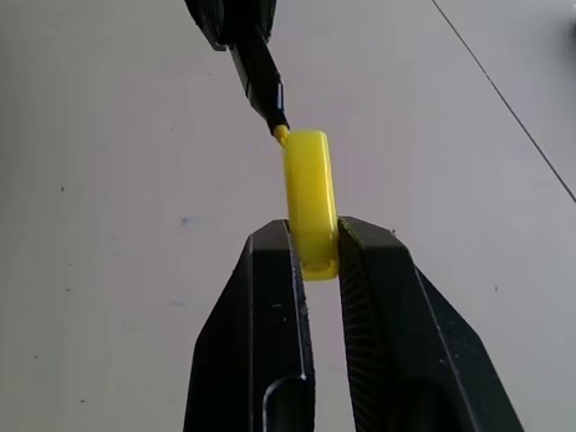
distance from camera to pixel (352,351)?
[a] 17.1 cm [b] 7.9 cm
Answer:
b
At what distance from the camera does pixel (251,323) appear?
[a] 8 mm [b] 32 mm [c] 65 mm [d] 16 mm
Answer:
c
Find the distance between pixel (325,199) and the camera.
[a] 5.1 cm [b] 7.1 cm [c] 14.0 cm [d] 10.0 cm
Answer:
d
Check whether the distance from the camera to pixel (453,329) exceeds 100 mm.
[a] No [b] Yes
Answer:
a
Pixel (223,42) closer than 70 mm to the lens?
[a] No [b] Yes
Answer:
a
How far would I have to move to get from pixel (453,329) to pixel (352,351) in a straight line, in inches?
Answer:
0.7 in.
